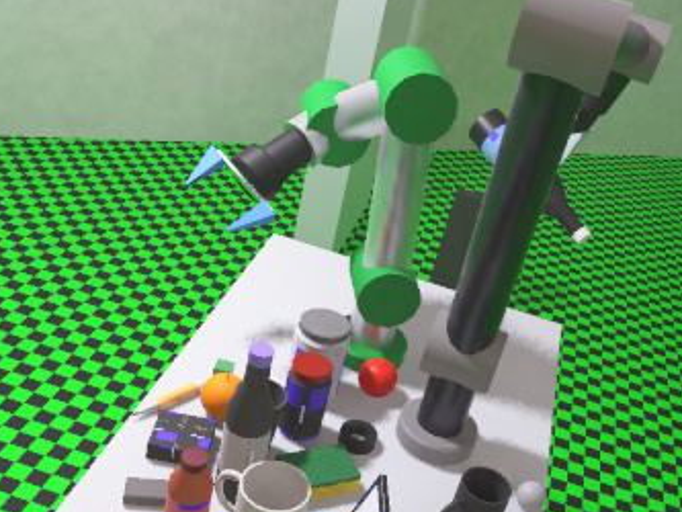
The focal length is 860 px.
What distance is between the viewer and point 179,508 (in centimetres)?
99.5

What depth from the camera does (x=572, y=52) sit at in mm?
872

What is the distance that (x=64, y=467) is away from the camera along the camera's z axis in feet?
6.392

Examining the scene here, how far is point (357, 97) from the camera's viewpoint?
4.193 ft

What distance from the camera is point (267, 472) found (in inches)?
41.65

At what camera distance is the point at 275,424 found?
45.55 inches

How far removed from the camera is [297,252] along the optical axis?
5.591 ft

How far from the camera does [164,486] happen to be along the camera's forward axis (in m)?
1.091

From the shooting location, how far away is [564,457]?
2.314 m
